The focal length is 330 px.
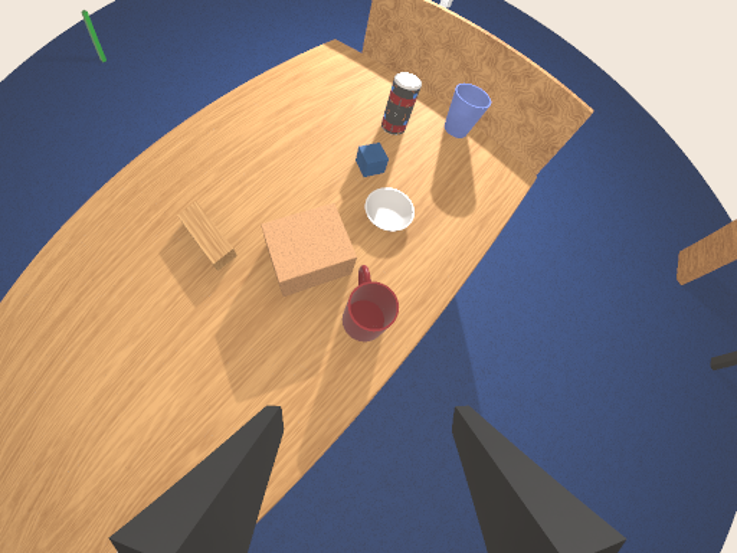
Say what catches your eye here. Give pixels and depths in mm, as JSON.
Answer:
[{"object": "bowl", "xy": [389, 209], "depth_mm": 586}, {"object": "block", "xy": [208, 235], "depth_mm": 489}, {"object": "cube", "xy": [372, 159], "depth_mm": 571}, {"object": "cup", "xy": [464, 111], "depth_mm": 606}, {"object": "can", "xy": [400, 102], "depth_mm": 569}, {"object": "box", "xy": [308, 248], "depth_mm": 465}]

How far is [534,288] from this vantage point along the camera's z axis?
1610mm

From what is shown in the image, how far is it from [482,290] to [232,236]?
1.30 metres

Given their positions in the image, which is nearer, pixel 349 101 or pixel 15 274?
pixel 349 101

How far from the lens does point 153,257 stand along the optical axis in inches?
19.24

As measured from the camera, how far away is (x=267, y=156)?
23.24 inches

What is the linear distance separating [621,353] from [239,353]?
207.2 cm

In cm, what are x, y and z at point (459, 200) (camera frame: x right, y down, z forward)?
(17.8, -14.7, 62.5)

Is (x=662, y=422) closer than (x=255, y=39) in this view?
Yes

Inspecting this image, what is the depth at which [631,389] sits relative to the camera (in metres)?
1.51

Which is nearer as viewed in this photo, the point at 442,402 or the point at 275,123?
the point at 275,123

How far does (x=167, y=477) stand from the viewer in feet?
1.24

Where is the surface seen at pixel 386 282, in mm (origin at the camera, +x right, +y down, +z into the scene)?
(29, 10, 542)

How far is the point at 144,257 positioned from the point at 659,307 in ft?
9.23

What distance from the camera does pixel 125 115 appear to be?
5.207 ft

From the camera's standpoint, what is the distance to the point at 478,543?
1.13m

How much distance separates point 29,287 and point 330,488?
121.8 cm

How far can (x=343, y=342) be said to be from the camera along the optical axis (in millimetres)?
498
